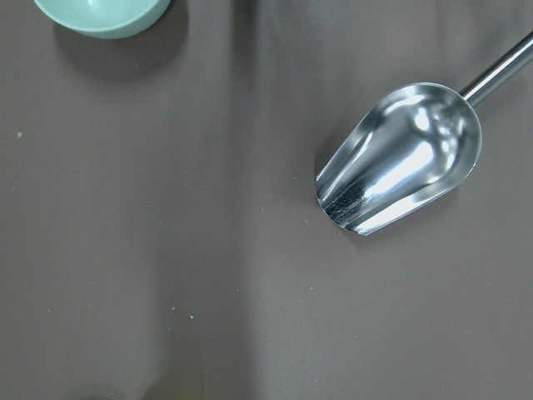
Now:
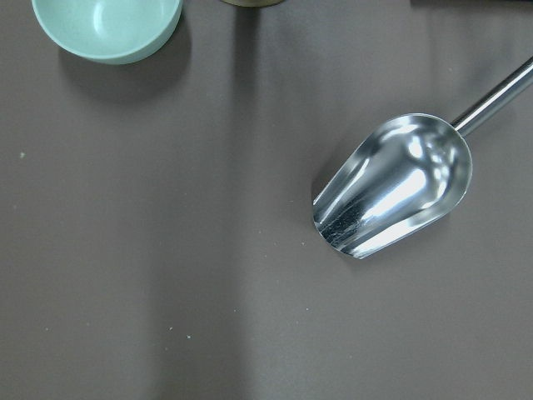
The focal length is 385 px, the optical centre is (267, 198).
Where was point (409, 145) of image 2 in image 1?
[415, 117]
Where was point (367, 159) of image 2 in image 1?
[371, 133]
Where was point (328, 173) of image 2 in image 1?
[331, 149]
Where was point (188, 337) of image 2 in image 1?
[191, 317]
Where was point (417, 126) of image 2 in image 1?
[424, 96]
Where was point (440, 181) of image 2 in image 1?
[447, 154]
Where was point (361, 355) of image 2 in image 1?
[366, 334]
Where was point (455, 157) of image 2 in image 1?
[464, 129]
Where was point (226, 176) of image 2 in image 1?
[226, 153]
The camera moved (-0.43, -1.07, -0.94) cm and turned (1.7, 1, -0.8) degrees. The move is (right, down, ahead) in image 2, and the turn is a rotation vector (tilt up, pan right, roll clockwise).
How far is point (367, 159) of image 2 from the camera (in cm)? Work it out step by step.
Match in image 1: (371, 133)
Lens distortion: small
Corrected for the turn = (371, 133) rotated by (-1.7, -1, 0.8) degrees = (364, 146)
Shift in y = 146 - 159 = -13 px
Pixels from centre = 146 - 198 = -52 px
Depth = (focal length · move down - pixels from centre · move ahead) / shift = (385 · (-1.07) - (-52) · (-0.94)) / (-13) = (-411.95 - 48.88) / (-13) = -460.83 / (-13) = 35.4 cm
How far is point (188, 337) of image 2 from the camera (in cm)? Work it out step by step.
Match in image 1: (191, 317)
Lens distortion: small
Corrected for the turn = (191, 317) rotated by (-1.7, -1, 0.8) degrees = (181, 329)
Shift in y = 329 - 337 = -8 px, too small to triangulate
Depth ≈ 37.3 cm
